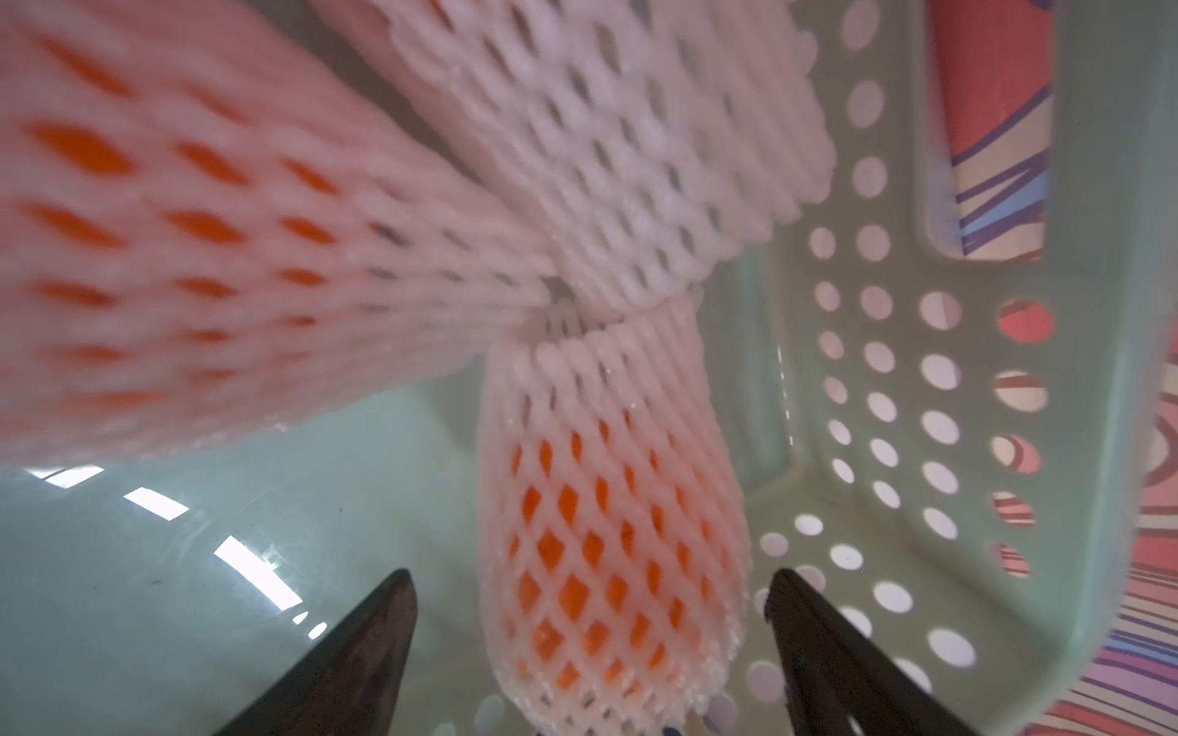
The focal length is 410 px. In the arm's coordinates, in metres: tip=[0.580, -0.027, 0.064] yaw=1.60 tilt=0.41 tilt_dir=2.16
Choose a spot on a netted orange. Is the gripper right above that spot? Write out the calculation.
Netted orange: at (613, 542)
Going straight down, the gripper lands at: (591, 594)
Gap right in the image ≈ -0.001 m
Gap up in the image ≈ 0.023 m
Image right, in the arm's axes = (cos(yaw), sin(yaw)) = (cos(1.60), sin(1.60)) = (-0.029, 1.000)
Image up, in the arm's axes = (-sin(yaw), cos(yaw)) = (-1.000, -0.029)
Move = gap right * image right + gap up * image up = -0.001 * (-0.029, 1.000) + 0.023 * (-1.000, -0.029) = (-0.023, -0.002) m
New position = tip + move = (0.580, -0.027) + (-0.023, -0.002) = (0.557, -0.029) m
Length of the move = sqrt((-0.023)^2 + (-0.002)^2) = 0.023 m
Lined up (within 0.02 m)? 0.023 >= 0.02, so no
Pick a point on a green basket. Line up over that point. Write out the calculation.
Green basket: at (892, 395)
Going straight down, the gripper lands at: (591, 594)
Gap right in the image ≈ 0.089 m
Gap up in the image ≈ 0.034 m
Image right, in the arm's axes = (cos(yaw), sin(yaw)) = (cos(1.60), sin(1.60)) = (-0.029, 1.000)
Image up, in the arm's axes = (-sin(yaw), cos(yaw)) = (-1.000, -0.029)
Move = gap right * image right + gap up * image up = 0.089 * (-0.029, 1.000) + 0.034 * (-1.000, -0.029) = (-0.037, 0.088) m
New position = tip + move = (0.580, -0.027) + (-0.037, 0.088) = (0.543, 0.061) m
Length of the move = sqrt((-0.037)^2 + 0.088^2) = 0.095 m
Already lined up (within 0.02 m)? 0.095 >= 0.02, so no
